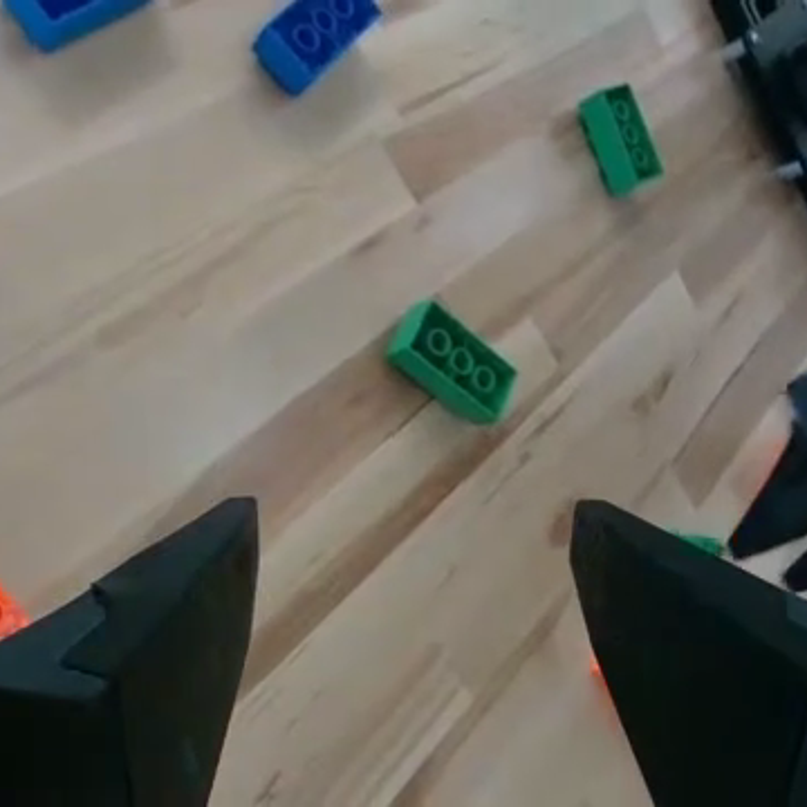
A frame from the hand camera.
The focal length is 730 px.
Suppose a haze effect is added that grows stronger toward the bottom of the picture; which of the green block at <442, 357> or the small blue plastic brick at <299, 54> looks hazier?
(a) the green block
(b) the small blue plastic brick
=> a
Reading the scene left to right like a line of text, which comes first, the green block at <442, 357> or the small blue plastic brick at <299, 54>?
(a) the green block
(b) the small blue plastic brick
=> b
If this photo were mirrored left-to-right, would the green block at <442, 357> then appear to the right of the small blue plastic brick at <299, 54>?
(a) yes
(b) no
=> b
